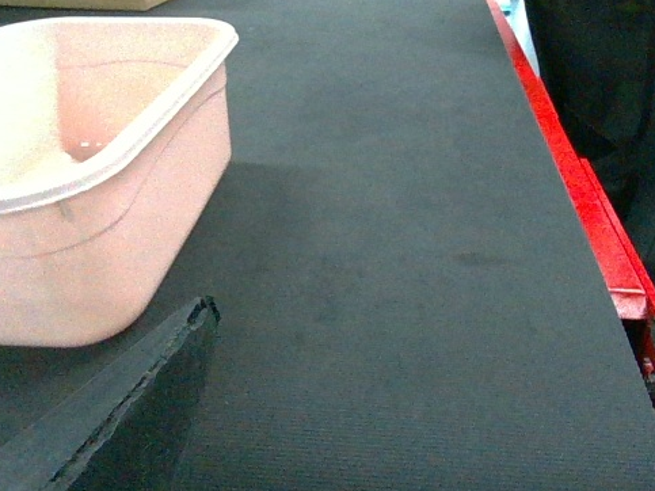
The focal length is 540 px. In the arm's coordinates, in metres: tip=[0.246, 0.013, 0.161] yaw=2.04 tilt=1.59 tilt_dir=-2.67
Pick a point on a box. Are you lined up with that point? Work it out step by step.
Box: pixel (58, 250)
Spot straight below the gripper: below the image
Offset right in the image ~ -0.190 m
Offset up in the image ~ 0.166 m
Image right, in the arm's axes = (cos(yaw), sin(yaw)) = (cos(2.04), sin(2.04)) = (-0.452, 0.892)
Image up, in the arm's axes = (-sin(yaw), cos(yaw)) = (-0.892, -0.452)
Move = offset right * image right + offset up * image up = -0.190 * (-0.452, 0.892) + 0.166 * (-0.892, -0.452) = (-0.062, -0.245) m
New position = tip + move = (0.246, 0.013) + (-0.062, -0.245) = (0.184, -0.232) m
Length of the move = sqrt((-0.062)**2 + (-0.245)**2) = 0.253 m
Lined up (within 0.02 m)? 0.253 >= 0.02, so no
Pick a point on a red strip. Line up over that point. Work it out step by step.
Red strip: pixel (632, 288)
Spot straight below the gripper: below the image
Offset right in the image ~ 0.188 m
Offset up in the image ~ 0.266 m
Image right, in the arm's axes = (cos(yaw), sin(yaw)) = (cos(2.04), sin(2.04)) = (-0.452, 0.892)
Image up, in the arm's axes = (-sin(yaw), cos(yaw)) = (-0.892, -0.452)
Move = offset right * image right + offset up * image up = 0.188 * (-0.452, 0.892) + 0.266 * (-0.892, -0.452) = (-0.322, 0.047) m
New position = tip + move = (0.246, 0.013) + (-0.322, 0.047) = (-0.076, 0.060) m
Length of the move = sqrt((-0.322)**2 + 0.047**2) = 0.325 m
Lined up before the move (within 0.02 m)? 0.325 >= 0.02, so no
